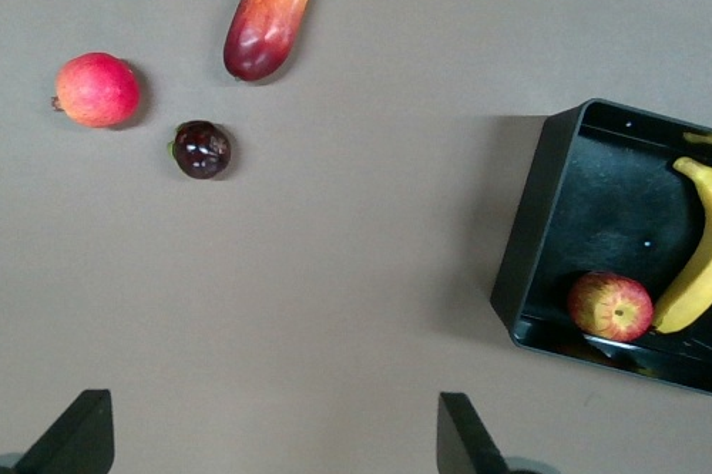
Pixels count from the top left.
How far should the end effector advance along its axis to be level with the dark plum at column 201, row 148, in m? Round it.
~0.40 meters

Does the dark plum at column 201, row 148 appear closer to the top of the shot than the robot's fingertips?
Yes

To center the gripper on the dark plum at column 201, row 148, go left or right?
Left

